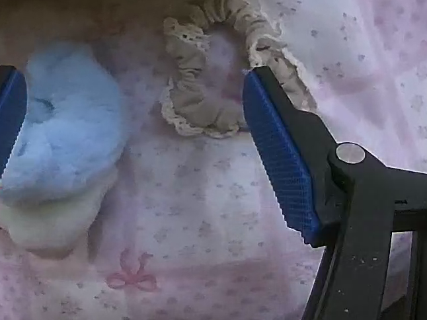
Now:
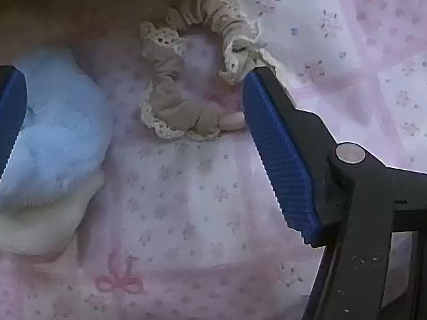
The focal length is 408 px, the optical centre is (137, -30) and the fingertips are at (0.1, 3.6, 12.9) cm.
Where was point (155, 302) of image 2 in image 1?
[168, 299]
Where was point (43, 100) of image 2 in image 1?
[63, 94]
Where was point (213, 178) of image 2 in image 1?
[230, 176]
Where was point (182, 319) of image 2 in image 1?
[195, 317]
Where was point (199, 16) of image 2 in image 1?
[223, 14]
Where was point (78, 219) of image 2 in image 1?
[93, 215]
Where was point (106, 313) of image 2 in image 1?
[117, 310]
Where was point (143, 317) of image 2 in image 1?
[154, 314]
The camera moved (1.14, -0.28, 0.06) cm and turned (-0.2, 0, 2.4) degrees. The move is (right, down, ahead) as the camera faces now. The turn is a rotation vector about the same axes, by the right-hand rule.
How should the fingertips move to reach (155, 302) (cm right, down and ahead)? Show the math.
Match in image 1: (168, 299)
Lens distortion: too large to triangulate
Depth ≈ 13.4 cm
Right of the camera ≈ 0.8 cm
Down from the camera ≈ 14.5 cm
From the fingertips = (right, down, depth) - fingertips = (0.8, 14.5, 13.4) - (0.1, 3.6, 12.9) = (0.7, 10.9, 0.5) cm
Between the fingers? no
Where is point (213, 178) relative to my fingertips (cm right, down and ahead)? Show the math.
Match in image 1: (230, 176)
Lens distortion: too large to triangulate
Depth ≈ 15.8 cm
Right of the camera ≈ 3.3 cm
Down from the camera ≈ 9.0 cm
From the fingertips = (right, down, depth) - fingertips = (3.3, 9.0, 15.8) - (0.1, 3.6, 12.9) = (3.2, 5.4, 2.9) cm
Between the fingers? no
